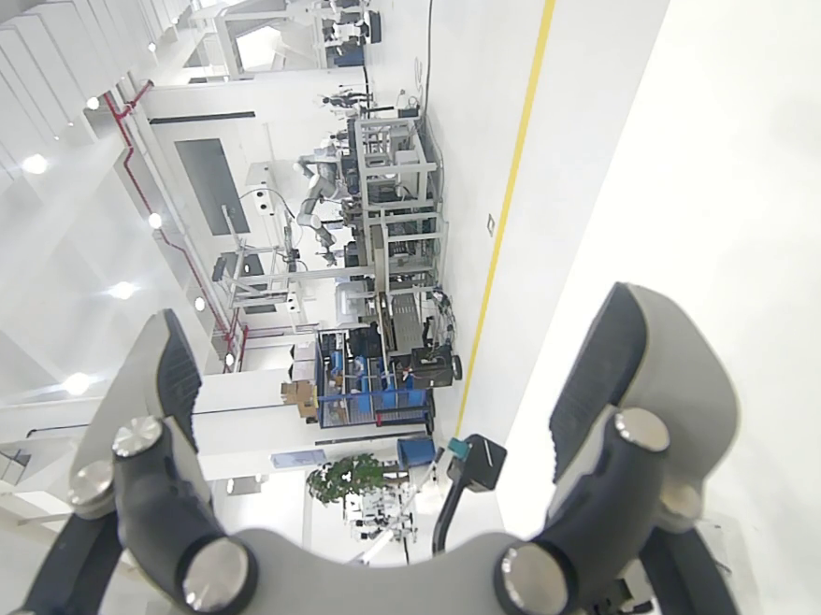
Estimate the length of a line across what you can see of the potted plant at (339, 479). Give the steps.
True size: about 113.2 cm
Endpoints: (309, 489), (383, 465)
Size in the image = sqrt((383 - 309)^2 + (489 - 465)^2) = 78 px
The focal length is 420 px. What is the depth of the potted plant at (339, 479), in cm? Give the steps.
Depth = focal length * true size / size in the image = 420 * 113.2 / 78 = 609.5 cm
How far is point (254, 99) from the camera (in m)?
5.94
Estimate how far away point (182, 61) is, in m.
6.02
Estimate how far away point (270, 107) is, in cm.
597.0
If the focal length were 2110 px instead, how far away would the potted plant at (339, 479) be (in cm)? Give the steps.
Depth = focal length * true size / size in the image = 2110 * 113.2 / 78 = 3062.2 cm
